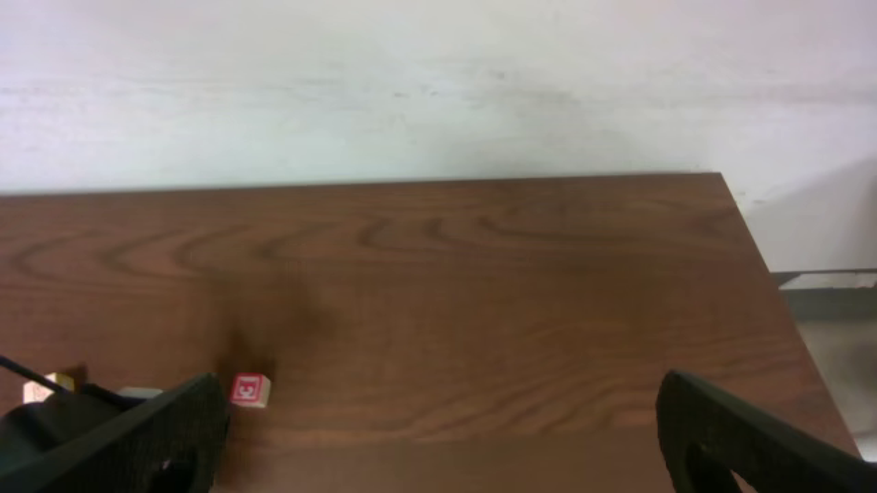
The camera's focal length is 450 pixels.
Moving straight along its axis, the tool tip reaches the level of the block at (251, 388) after 11.6 in.
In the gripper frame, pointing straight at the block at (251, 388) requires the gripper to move down.
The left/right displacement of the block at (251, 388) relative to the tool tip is 7.8 in left.
